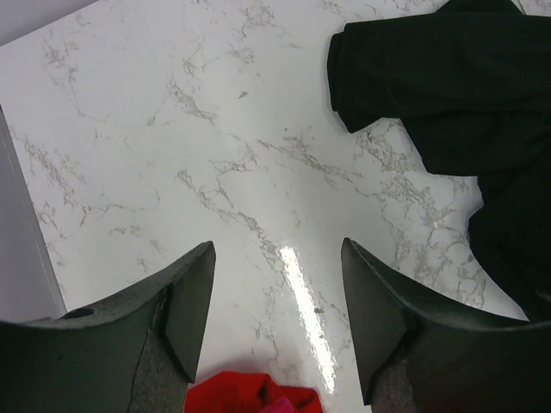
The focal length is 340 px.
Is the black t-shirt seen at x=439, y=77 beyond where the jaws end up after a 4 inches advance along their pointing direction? Yes.
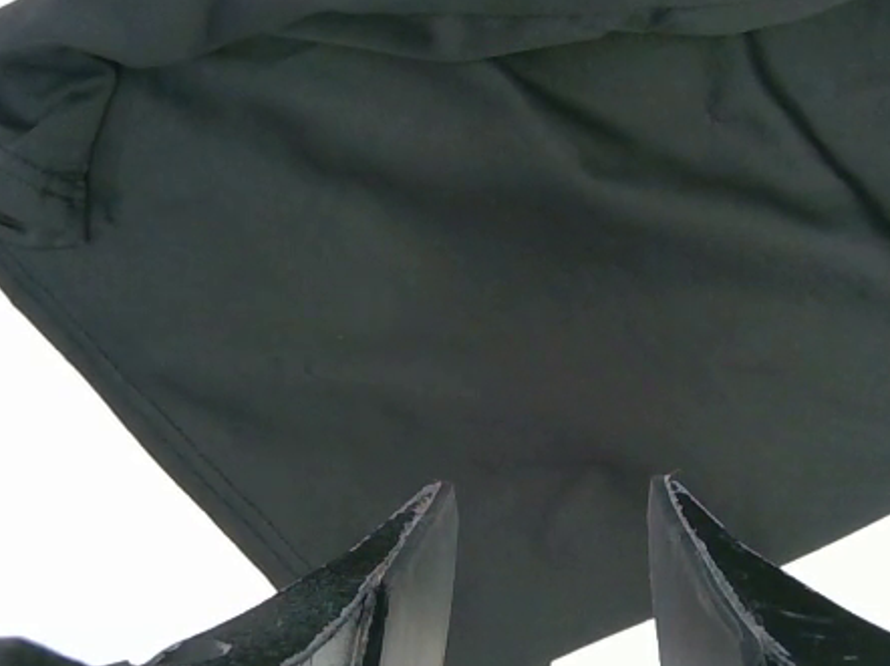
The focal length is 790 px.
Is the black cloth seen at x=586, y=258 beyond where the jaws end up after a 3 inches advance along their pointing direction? Yes.
